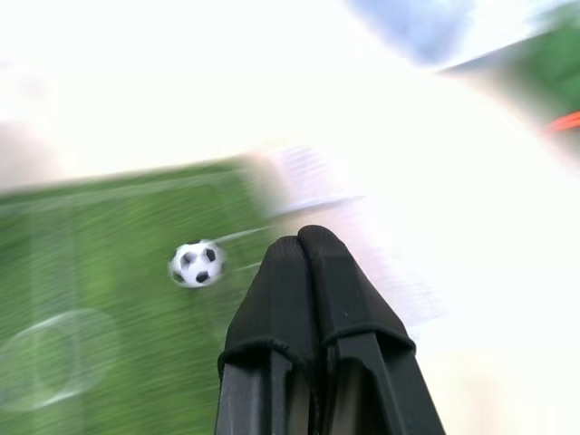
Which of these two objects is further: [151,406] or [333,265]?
[151,406]

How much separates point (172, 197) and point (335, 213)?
4.19 inches

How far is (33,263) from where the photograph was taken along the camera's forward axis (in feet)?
0.607

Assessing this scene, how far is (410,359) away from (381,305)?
0.010 m

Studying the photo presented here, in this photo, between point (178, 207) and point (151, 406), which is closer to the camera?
point (151, 406)

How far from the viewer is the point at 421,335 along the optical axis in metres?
0.187

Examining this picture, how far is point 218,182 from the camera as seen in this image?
24.2 cm

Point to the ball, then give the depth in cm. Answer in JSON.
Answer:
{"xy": [197, 264], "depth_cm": 18.4}

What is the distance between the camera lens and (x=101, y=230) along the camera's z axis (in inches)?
8.05

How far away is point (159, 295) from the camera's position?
184mm

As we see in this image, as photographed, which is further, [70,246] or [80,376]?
[70,246]

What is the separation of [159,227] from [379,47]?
36.3cm

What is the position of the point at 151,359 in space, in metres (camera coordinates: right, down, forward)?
(-0.062, 0.066, 0.164)

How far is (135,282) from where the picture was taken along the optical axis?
0.187 meters

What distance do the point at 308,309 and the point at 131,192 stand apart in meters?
0.194

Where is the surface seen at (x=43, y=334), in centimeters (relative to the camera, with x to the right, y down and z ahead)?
(-11.1, 5.4, 16.3)

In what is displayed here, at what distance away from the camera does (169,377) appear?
16.0cm

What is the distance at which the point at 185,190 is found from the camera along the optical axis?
23.3cm
